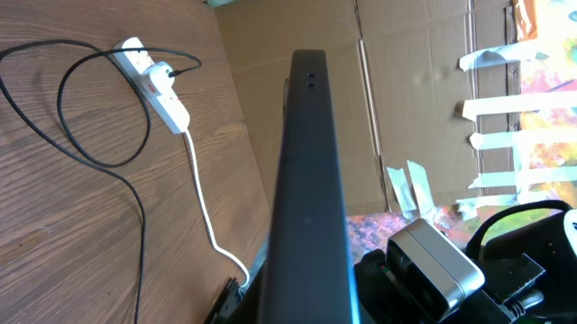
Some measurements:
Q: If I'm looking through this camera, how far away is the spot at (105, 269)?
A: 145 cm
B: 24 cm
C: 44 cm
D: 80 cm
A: C
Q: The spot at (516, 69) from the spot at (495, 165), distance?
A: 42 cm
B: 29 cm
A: B
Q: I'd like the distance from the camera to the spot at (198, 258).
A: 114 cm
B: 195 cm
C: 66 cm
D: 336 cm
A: C
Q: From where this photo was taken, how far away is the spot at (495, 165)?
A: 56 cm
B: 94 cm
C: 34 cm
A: B
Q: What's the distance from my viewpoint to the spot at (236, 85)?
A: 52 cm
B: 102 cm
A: B
